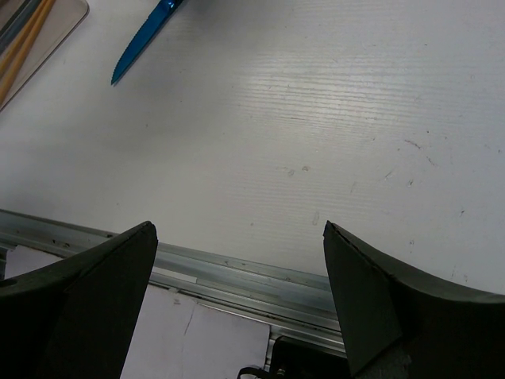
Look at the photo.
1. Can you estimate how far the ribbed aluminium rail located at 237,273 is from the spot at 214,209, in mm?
76 millimetres
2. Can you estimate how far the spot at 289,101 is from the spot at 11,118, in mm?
377 millimetres
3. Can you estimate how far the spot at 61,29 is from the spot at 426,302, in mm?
480 millimetres
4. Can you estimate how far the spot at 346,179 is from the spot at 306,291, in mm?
122 millimetres
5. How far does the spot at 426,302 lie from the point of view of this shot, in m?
0.06 metres
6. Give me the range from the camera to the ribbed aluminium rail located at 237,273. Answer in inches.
14 inches
